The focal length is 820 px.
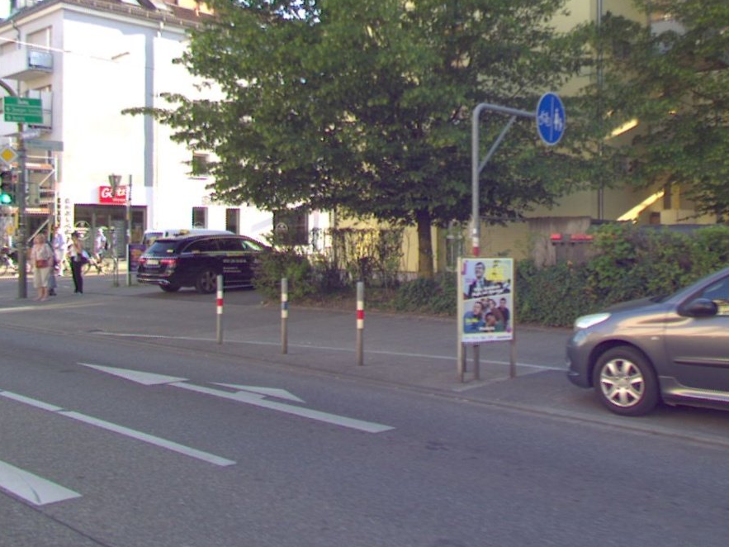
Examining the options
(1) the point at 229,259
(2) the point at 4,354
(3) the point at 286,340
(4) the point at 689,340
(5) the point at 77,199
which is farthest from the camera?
(5) the point at 77,199

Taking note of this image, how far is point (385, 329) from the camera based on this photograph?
12708 mm

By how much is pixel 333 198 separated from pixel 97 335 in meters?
5.95

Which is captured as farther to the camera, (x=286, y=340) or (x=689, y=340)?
(x=286, y=340)

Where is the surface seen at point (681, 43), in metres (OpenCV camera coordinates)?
(7.54, -5.29, 18.85)

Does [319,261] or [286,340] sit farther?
[319,261]

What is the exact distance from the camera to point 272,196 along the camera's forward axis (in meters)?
16.7

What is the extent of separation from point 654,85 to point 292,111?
28.9 ft

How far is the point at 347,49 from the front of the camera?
1274 centimetres

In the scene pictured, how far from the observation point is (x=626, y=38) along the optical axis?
21.0m

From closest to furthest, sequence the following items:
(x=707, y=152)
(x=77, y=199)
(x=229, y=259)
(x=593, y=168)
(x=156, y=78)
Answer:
(x=593, y=168) → (x=707, y=152) → (x=229, y=259) → (x=77, y=199) → (x=156, y=78)

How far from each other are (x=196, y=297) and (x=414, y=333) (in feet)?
30.2

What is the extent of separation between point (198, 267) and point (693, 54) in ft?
45.1

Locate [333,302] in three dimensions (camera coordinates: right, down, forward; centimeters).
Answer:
(-57, 54, 1617)

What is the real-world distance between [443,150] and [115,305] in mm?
8697

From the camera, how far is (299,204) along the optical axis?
15885mm

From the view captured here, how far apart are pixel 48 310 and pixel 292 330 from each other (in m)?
7.38

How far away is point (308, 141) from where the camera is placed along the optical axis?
44.7ft

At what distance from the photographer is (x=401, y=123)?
631 inches

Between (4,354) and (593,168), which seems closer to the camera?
(4,354)

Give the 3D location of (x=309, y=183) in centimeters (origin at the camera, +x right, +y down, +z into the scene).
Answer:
(-106, -172, 1597)

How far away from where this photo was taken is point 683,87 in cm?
1942

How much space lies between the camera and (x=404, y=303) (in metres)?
14.5
